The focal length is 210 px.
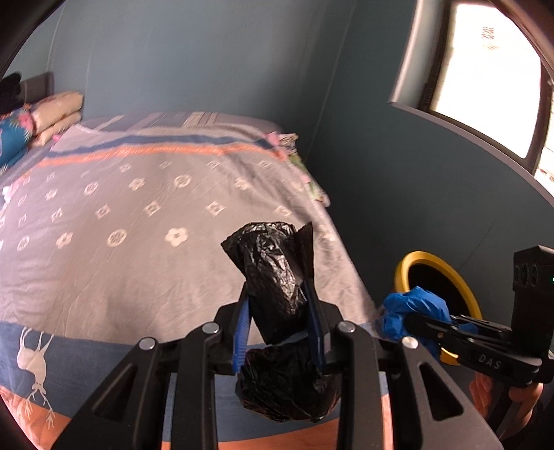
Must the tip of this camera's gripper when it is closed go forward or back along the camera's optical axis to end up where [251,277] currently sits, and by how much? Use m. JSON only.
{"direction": "back", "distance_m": 0.024}

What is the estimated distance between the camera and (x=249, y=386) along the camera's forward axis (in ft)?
0.29

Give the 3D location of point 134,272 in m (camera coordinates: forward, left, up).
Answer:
(0.302, 0.243, -0.064)

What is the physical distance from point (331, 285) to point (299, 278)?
282 mm

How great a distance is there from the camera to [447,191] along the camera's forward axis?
20.22 inches

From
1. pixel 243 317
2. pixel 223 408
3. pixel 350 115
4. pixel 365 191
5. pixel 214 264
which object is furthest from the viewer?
pixel 350 115

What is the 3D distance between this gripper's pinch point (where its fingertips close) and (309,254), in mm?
33

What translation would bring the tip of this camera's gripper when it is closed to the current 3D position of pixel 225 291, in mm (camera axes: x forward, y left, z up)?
(192, 81, -55)

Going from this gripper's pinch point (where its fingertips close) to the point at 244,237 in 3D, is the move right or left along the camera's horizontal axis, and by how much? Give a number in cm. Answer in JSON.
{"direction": "left", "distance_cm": 1.9}

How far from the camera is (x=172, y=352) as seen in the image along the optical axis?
65 mm

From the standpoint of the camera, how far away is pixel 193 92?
4.100ft

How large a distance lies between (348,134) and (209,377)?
1334 mm

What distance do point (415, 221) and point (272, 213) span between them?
53.6 cm

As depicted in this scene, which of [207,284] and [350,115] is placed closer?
[207,284]

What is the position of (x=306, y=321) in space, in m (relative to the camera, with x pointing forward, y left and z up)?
(0.101, -0.015, -0.043)

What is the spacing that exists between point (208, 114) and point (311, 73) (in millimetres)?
840

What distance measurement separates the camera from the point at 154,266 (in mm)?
323

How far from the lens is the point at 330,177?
1332mm

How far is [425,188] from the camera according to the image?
609mm

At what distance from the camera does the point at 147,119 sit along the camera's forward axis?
108.3 cm

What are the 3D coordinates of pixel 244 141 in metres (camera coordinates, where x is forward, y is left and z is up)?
(0.742, 0.124, 0.356)

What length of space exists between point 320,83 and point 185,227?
156.9 cm

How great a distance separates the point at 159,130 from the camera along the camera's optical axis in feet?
2.27

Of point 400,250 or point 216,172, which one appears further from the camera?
point 400,250

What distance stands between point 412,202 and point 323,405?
0.79 m

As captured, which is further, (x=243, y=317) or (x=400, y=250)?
(x=400, y=250)

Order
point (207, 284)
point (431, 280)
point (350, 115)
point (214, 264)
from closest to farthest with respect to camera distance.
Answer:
point (207, 284) → point (214, 264) → point (431, 280) → point (350, 115)
